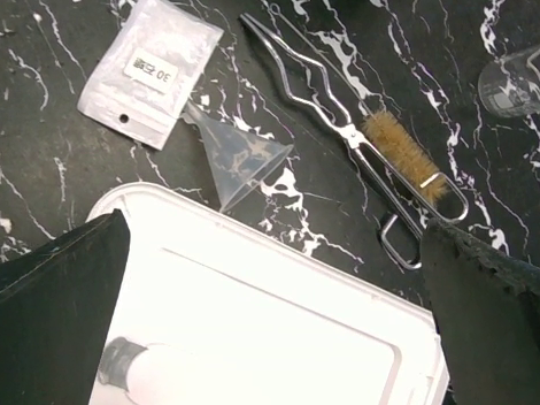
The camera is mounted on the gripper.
If this image were projected onto a thin screen and watched from behind the screen, would the white packet seen at [149, 68] appear to the right or left of the funnel seen at [245, 155]?
right
If the white packet seen at [149, 68] and the funnel seen at [245, 155] were packed into a tray keeping their left-to-right order from the photo, which end would the white packet seen at [149, 68] go in, right or left?
left
Cropping in from just one edge, from which edge, bottom or top, would the white packet seen at [149, 68] survive longer than the white lid seen at [288, 351]?
bottom
